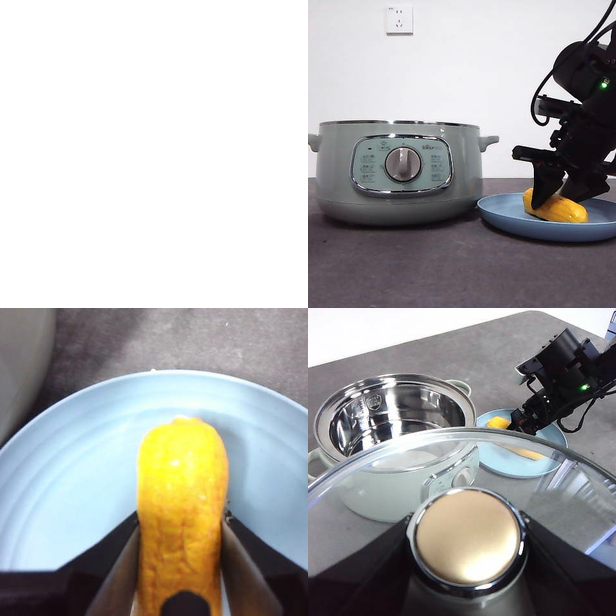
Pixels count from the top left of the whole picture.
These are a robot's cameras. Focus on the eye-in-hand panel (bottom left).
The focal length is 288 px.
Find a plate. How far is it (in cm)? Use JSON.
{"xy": [291, 469], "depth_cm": 13.8}
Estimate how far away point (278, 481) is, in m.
0.139
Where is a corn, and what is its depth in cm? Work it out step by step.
Position in the image: (181, 494)
Opposite edges: (138, 516), (222, 516)
Apparent span = 222 − 138 = 84 px
Actual span ≈ 3.3 cm
Depth = focal length × actual span / apparent span = 288 × 3.3 / 84 = 11.3 cm
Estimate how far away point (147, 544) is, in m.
0.108
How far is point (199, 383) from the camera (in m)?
0.140
